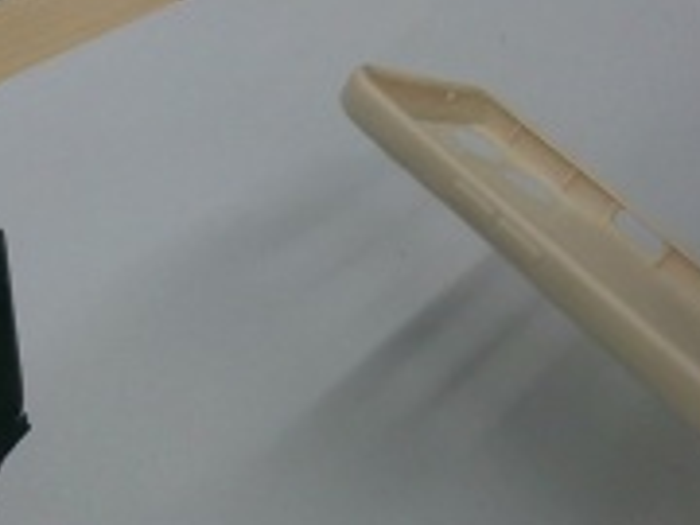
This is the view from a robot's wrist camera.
[request] i need the depth for the spot at pixel column 40, row 258
(Unit: centimetres) Digits only.
[reply] 31.7
[request] i need the depth for the spot at pixel column 682, row 126
(Unit: centimetres) Digits only.
[reply] 38.9
[request] i need the depth for the spot at pixel column 476, row 359
(Unit: centimetres) Digits only.
[reply] 30.1
[request] i need the depth for the spot at pixel column 344, row 126
(Unit: centimetres) Digits only.
[reply] 37.7
[request] i need the depth for the spot at pixel column 344, row 246
(Unit: centimetres) Digits only.
[reply] 33.1
[request] i need the depth for the spot at pixel column 157, row 13
(Unit: centimetres) Digits only.
[reply] 42.7
[request] how far away is the spot at pixel column 281, row 324 from the camera in this shot
(Unit: centimetres) Digits only.
[reply] 30.4
